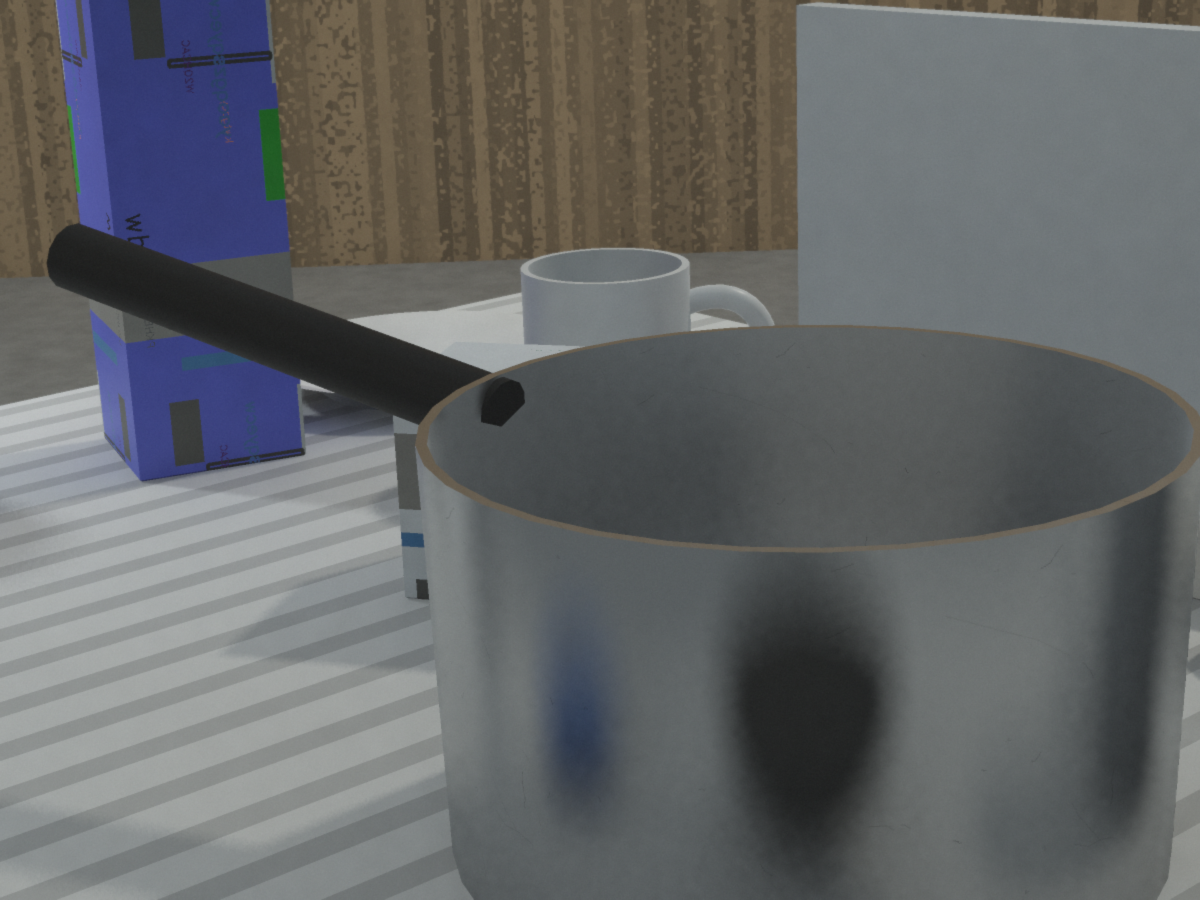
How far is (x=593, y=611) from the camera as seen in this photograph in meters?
0.458

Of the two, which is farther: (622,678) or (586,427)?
(586,427)

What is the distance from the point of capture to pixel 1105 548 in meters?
0.457

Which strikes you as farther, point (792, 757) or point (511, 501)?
point (511, 501)

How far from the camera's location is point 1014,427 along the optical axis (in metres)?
0.603

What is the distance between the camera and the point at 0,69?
4.120 meters

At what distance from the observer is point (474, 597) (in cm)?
48.8

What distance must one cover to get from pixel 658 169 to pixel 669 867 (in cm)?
378.2

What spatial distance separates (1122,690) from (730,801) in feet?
0.314

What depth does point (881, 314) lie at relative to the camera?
51.66 inches

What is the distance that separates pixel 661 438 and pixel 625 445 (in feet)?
0.040

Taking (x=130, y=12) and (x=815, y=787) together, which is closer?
(x=815, y=787)

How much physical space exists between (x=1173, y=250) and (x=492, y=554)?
2.466 ft

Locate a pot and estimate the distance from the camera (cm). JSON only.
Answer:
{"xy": [774, 658], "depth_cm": 44.5}

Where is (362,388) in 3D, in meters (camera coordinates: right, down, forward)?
(-0.069, -0.018, 0.598)

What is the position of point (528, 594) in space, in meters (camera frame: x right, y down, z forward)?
(-0.016, 0.033, 0.470)

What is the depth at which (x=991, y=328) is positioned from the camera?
124.5cm

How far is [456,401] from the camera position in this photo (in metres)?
0.562
